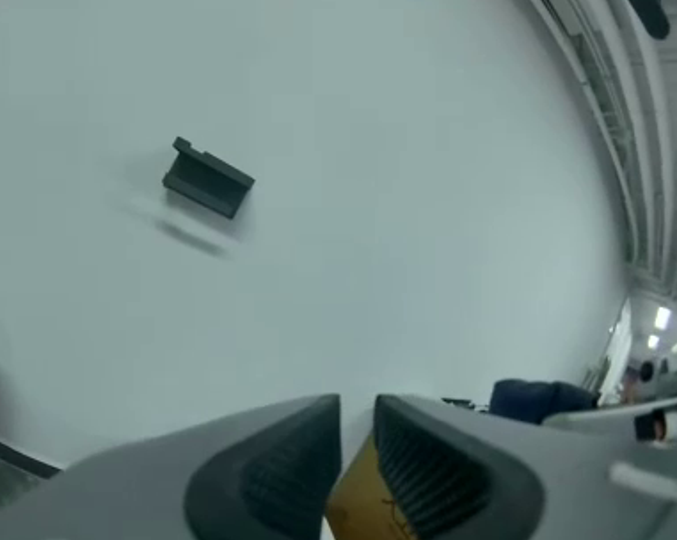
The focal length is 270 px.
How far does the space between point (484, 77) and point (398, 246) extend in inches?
28.27

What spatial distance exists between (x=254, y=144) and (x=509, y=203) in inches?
37.54

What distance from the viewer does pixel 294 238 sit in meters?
0.660

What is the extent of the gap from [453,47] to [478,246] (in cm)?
71.4

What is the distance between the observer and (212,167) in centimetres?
47.0

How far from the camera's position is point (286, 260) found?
2.193 ft

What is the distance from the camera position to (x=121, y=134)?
45.4 cm

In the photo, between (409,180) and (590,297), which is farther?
(590,297)

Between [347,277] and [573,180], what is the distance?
1.469 metres

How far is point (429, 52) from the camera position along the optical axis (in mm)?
656

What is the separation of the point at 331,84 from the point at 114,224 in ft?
1.991

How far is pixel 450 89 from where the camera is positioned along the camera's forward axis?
715 millimetres

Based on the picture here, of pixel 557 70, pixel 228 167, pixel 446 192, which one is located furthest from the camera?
pixel 557 70

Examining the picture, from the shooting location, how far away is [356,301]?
772 mm

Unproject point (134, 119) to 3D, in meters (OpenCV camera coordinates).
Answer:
(-0.445, -0.318, 0.456)

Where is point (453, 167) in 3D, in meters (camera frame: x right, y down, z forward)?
(0.374, -0.334, 0.788)

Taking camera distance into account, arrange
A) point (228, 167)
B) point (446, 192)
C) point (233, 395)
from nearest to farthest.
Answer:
point (228, 167), point (233, 395), point (446, 192)

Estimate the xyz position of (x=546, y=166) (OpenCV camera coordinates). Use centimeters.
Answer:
(98.4, -49.6, 100.9)

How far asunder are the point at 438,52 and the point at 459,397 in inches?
54.34

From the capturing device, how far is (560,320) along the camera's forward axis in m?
1.438

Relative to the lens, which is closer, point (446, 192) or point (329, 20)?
point (329, 20)

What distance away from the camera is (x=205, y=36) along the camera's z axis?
0.453 m

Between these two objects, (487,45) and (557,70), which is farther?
(557,70)
